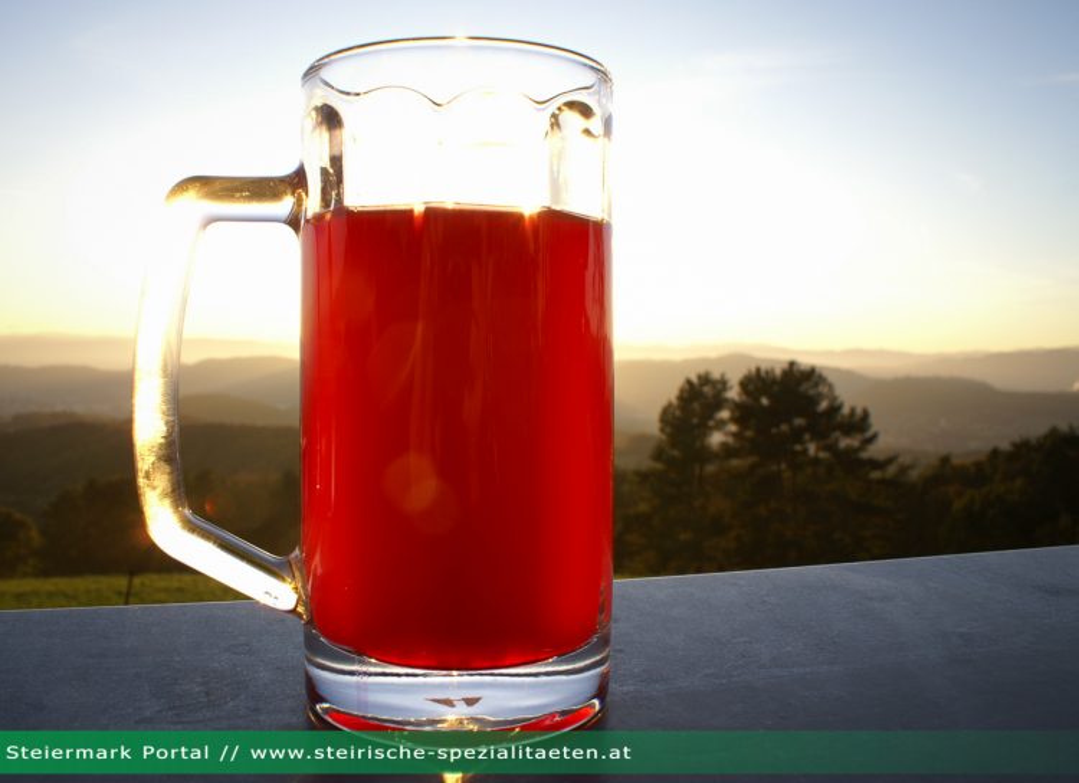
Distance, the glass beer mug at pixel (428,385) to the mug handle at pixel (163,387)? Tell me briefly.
0.091m or so.
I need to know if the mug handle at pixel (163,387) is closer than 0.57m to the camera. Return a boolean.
true
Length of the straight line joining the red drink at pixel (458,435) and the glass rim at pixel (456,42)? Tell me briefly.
approx 0.104m
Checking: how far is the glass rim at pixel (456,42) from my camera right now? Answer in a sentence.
It's roughly 0.408m from the lens.
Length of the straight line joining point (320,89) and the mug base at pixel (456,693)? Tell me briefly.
About 0.167m, straight-line.
